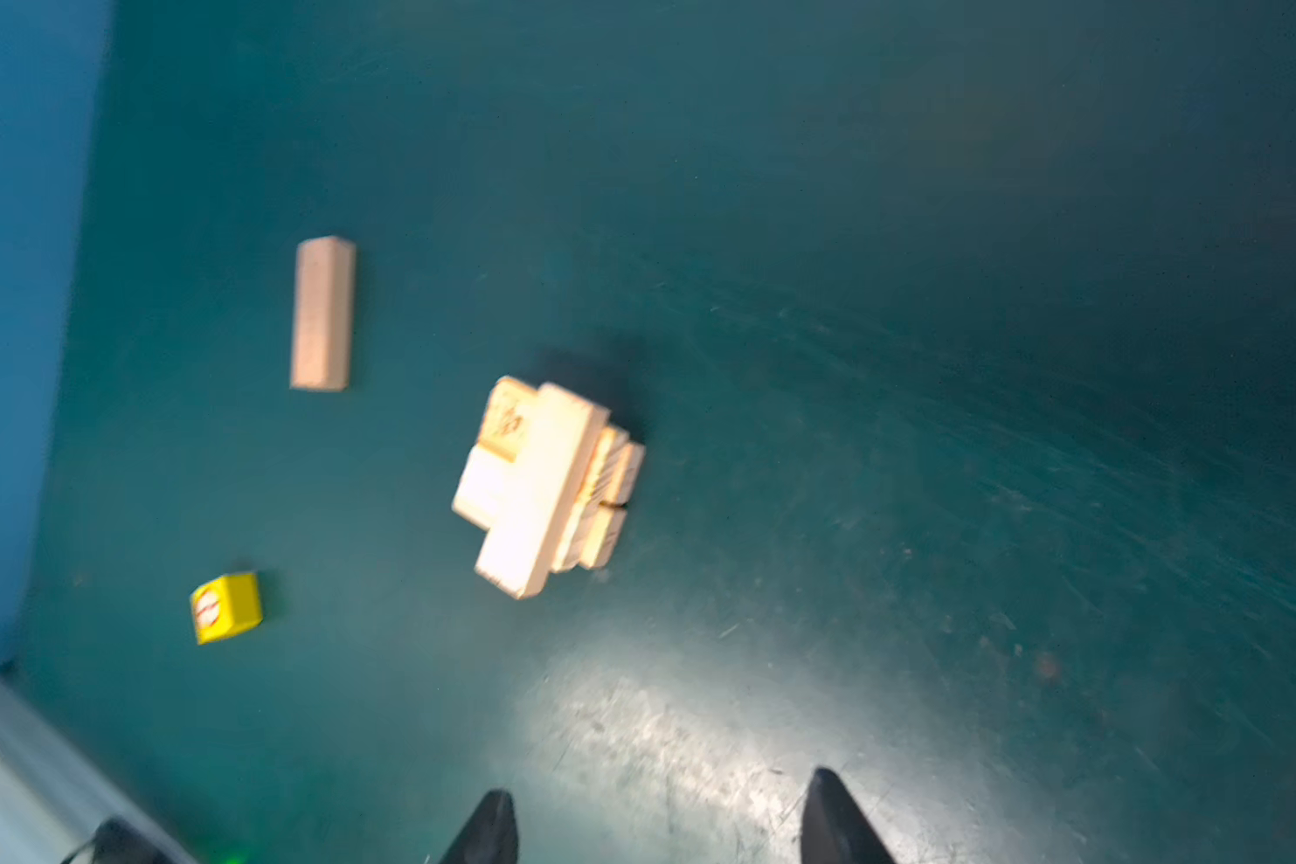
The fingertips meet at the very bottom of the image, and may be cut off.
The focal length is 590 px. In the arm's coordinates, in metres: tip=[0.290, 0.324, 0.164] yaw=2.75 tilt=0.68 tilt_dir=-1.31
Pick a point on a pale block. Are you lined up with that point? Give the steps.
Pale block: pixel (328, 252)
Going straight down, the gripper lands at: (794, 643)
Offset right in the image ~ -0.238 m
Offset up in the image ~ 0.178 m
Image right, in the arm's axes = (cos(yaw), sin(yaw)) = (cos(2.75), sin(2.75)) = (-0.924, 0.382)
Image up, in the arm's axes = (-sin(yaw), cos(yaw)) = (-0.382, -0.924)
Move = offset right * image right + offset up * image up = -0.238 * (-0.924, 0.382) + 0.178 * (-0.382, -0.924) = (0.152, -0.255) m
Goal = tip + move = (0.290, 0.324) + (0.152, -0.255) = (0.442, 0.069) m
Length of the move = sqrt(0.152**2 + (-0.255)**2) = 0.297 m
Lined up (within 0.02 m)? 0.297 >= 0.02, so no
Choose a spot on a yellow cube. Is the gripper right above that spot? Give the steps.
Yellow cube: pixel (229, 598)
Going straight down, the gripper lands at: (794, 643)
Offset right in the image ~ -0.317 m
Offset up in the image ~ 0.001 m
Image right, in the arm's axes = (cos(yaw), sin(yaw)) = (cos(2.75), sin(2.75)) = (-0.924, 0.382)
Image up, in the arm's axes = (-sin(yaw), cos(yaw)) = (-0.382, -0.924)
Move = offset right * image right + offset up * image up = -0.317 * (-0.924, 0.382) + 0.001 * (-0.382, -0.924) = (0.293, -0.122) m
Goal = tip + move = (0.290, 0.324) + (0.293, -0.122) = (0.583, 0.202) m
Length of the move = sqrt(0.293**2 + (-0.122)**2) = 0.317 m
Lined up (within 0.02 m)? 0.317 >= 0.02, so no
